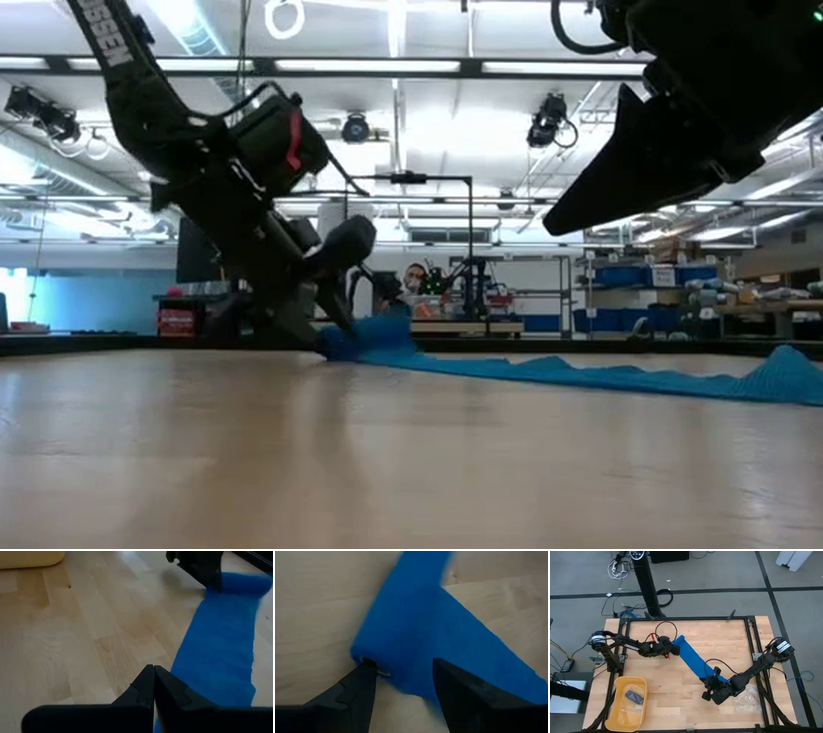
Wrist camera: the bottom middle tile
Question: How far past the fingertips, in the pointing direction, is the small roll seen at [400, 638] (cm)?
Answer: The small roll seen at [400, 638] is 1.3 cm ahead.

